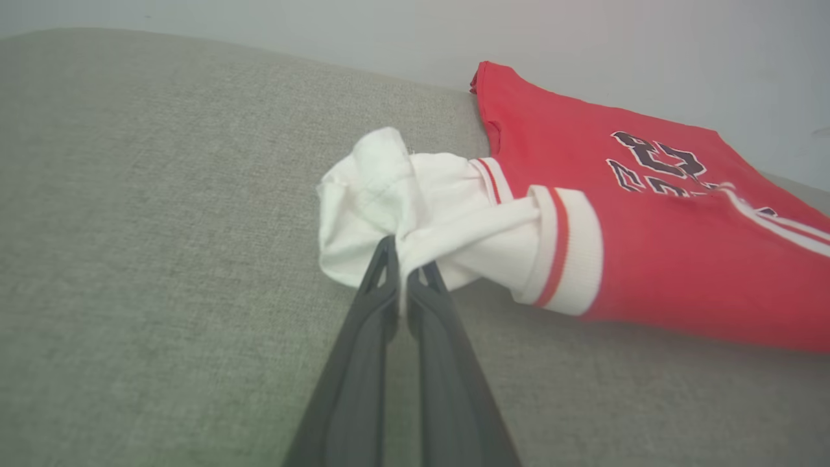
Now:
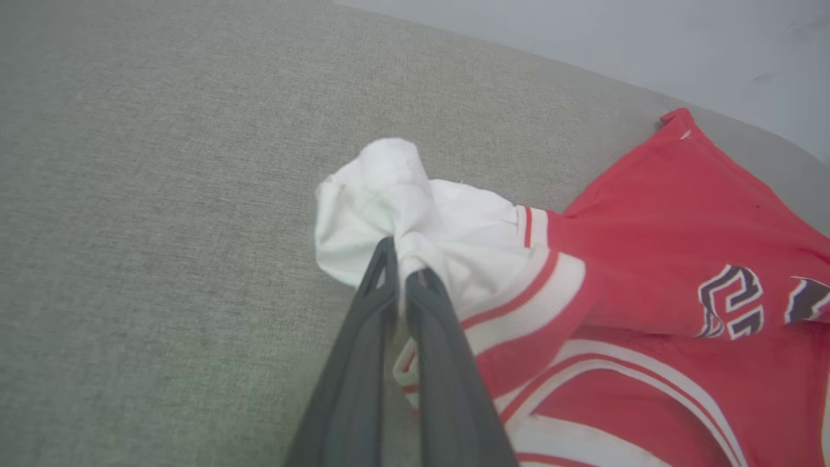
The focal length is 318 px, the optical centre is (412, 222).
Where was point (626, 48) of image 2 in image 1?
[687, 104]
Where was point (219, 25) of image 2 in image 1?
[211, 129]
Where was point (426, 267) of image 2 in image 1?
moved
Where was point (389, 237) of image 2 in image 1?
moved
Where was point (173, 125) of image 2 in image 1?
[116, 368]
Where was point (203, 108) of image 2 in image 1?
[172, 319]
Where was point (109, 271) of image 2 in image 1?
out of view
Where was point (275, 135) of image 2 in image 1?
[296, 374]
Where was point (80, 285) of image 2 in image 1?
out of view
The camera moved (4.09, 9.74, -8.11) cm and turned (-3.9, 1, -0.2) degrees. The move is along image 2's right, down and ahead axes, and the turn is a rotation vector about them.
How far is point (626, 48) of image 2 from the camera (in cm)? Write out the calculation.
Same point in image 1: (687, 104)
Lens distortion: too large to triangulate
Estimated depth ≈ 55.7 cm
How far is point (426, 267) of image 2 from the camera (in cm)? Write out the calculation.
Same point in image 1: it moved, so can't triangulate
Estimated depth ≈ 8.6 cm
